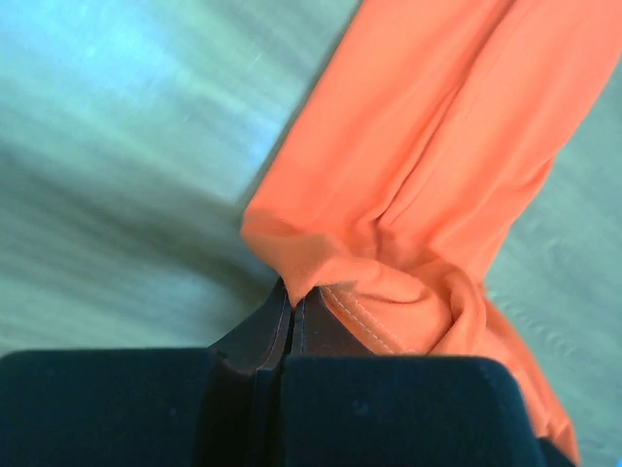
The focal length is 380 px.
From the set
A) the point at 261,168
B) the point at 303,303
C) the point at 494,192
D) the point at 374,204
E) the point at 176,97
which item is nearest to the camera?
the point at 303,303

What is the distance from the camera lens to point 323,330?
91mm

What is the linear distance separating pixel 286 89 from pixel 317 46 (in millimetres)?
30

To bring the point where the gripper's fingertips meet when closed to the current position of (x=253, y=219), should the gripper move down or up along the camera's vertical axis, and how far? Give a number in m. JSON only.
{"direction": "up", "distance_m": 0.029}

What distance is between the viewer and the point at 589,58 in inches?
10.93

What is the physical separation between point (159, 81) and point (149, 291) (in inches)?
4.29

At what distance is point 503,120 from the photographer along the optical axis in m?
0.260

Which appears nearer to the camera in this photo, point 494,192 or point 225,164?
point 225,164

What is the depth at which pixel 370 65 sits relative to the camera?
219 mm

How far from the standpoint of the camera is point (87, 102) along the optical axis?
0.573 ft

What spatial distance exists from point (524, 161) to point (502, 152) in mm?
26

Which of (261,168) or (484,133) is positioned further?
(484,133)

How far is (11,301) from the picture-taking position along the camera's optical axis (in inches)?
7.17

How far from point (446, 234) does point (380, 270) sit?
0.111m

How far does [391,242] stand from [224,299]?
110 mm

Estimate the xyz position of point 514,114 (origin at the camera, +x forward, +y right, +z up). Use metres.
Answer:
(0.262, 0.140, 0.086)

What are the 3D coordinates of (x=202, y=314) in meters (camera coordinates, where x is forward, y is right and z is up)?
(0.222, -0.065, -0.045)

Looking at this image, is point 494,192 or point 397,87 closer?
point 397,87

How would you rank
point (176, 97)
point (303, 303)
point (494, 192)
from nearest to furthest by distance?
point (303, 303), point (176, 97), point (494, 192)

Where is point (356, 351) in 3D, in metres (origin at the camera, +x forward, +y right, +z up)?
(0.078, 0.009, -0.023)

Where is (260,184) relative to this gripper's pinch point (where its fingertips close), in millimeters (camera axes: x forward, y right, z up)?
(68, -24, 49)

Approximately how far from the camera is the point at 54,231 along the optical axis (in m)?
0.182

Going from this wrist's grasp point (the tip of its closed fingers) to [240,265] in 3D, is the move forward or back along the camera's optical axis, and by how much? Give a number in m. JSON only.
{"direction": "forward", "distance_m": 0.075}

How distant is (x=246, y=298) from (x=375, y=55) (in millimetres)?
161

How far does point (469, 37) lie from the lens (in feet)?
0.778

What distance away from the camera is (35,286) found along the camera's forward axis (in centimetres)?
18.5

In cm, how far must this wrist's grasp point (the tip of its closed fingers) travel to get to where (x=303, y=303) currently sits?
3.7
